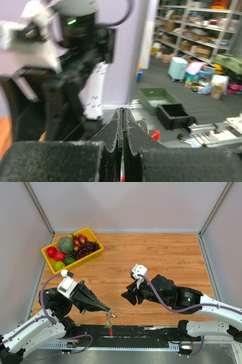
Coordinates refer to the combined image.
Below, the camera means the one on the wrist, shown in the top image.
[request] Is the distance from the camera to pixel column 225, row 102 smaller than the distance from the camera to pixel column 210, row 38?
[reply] Yes.
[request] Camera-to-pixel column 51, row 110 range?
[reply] 0.6ft.
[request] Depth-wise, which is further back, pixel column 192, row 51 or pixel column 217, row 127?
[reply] Pixel column 192, row 51.
